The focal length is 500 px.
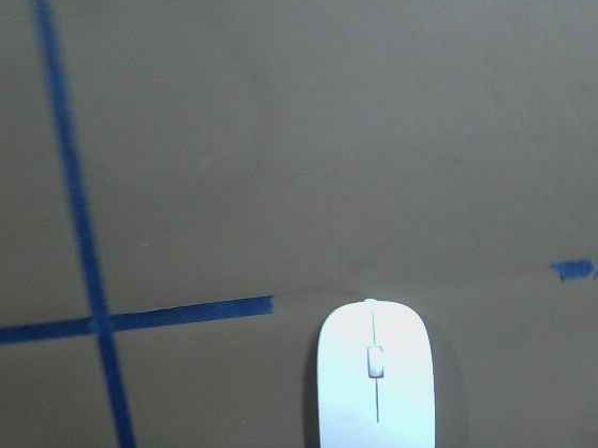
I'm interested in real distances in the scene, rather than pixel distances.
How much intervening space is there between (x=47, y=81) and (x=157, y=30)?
58mm

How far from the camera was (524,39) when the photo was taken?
231 mm

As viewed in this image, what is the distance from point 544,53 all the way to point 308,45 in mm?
111

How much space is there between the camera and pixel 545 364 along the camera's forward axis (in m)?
0.26

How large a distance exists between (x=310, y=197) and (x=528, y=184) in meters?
0.11

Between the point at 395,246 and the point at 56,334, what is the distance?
180 millimetres

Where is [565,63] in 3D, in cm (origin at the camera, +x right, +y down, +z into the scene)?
(12.5, -7.5, 23.3)

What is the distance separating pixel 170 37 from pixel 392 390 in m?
0.20

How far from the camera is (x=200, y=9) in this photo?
23.1 cm

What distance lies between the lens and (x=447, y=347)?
0.832 ft

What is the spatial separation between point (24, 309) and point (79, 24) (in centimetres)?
14.3

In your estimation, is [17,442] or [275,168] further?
[17,442]

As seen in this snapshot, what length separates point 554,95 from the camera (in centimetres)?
23.6

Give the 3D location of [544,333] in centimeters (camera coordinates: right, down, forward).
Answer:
(12.6, 5.6, 25.2)

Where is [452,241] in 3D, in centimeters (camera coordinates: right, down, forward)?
(7.6, 0.9, 24.6)

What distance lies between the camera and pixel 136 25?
0.23 metres

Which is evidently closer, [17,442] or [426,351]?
[426,351]

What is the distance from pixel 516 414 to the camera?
0.849 ft

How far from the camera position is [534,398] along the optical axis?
0.26 metres

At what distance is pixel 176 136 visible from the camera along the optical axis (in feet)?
0.79

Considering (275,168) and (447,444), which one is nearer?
(275,168)
